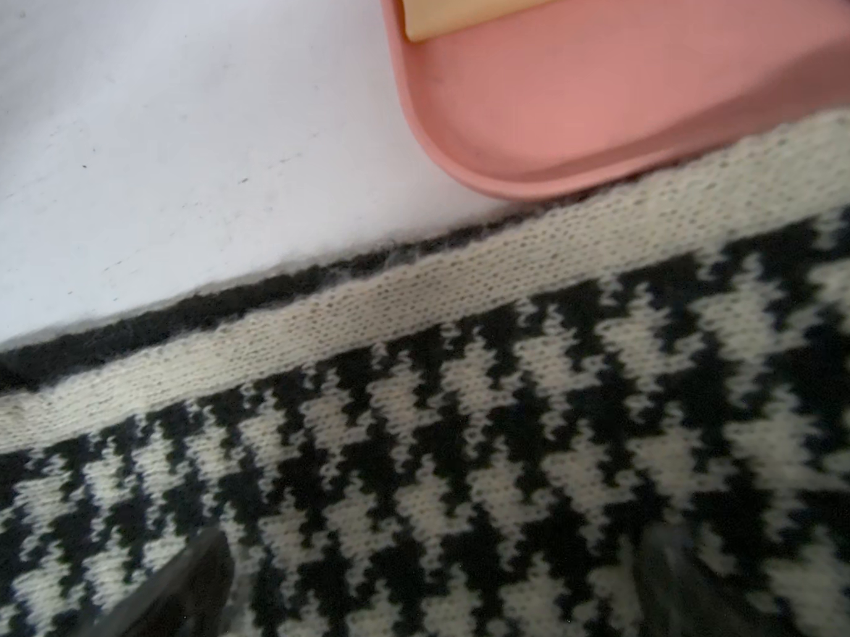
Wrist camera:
> How much do the fingers need to go left or right to get in line with the pink tray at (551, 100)? No need to be exact.
Right: 0.03 meters.
> how far is the pink tray off the gripper line vertically in the hand cam
No need to be exact.
Up: 0.09 meters.
> Distance from the jaw tips to the pink tray along the approach axis? No need to be exact.
0.06 meters.
